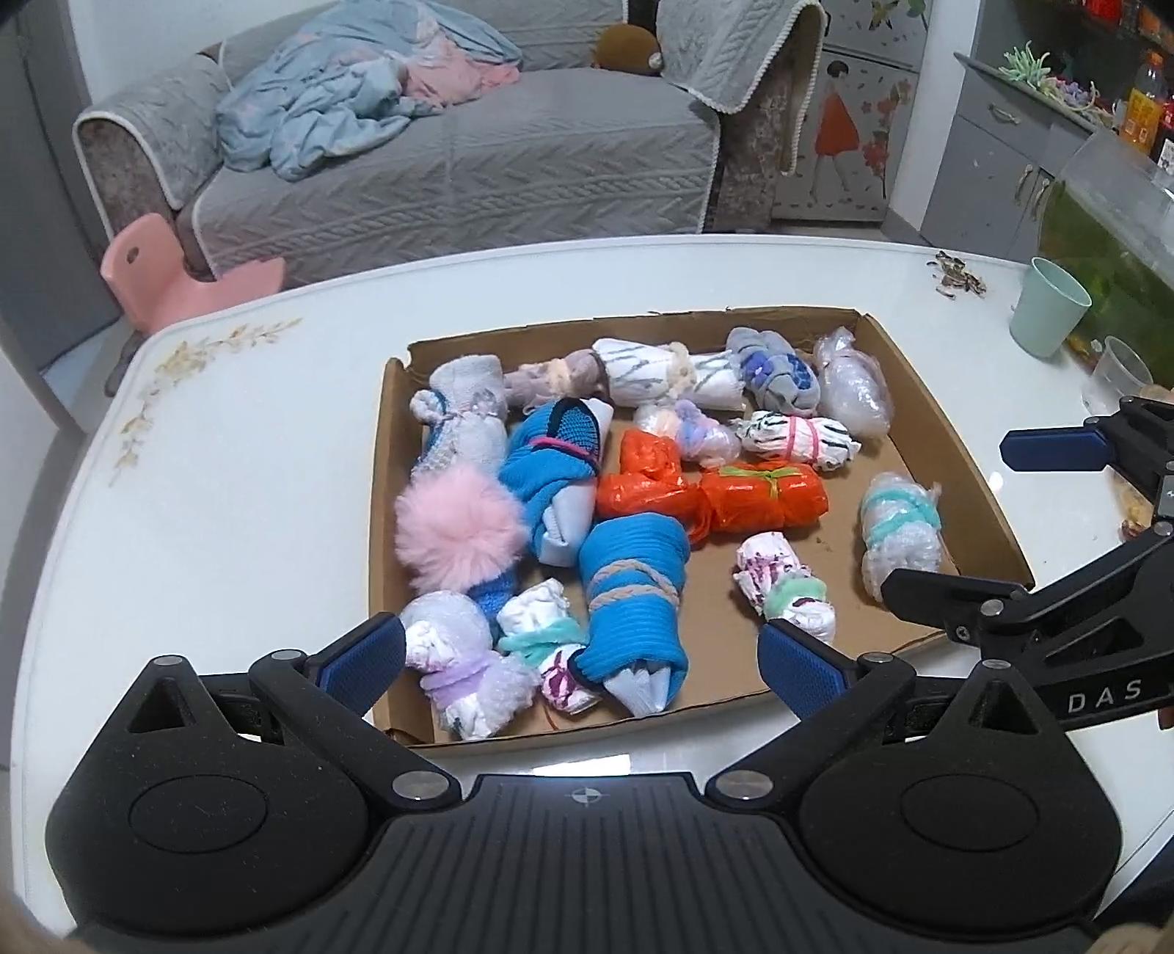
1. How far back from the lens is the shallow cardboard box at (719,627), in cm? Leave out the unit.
25.1
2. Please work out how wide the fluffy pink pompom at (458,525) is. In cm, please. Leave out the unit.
5.8
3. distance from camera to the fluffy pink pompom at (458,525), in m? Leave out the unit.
0.228
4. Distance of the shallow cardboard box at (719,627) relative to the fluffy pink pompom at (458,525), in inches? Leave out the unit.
5.1
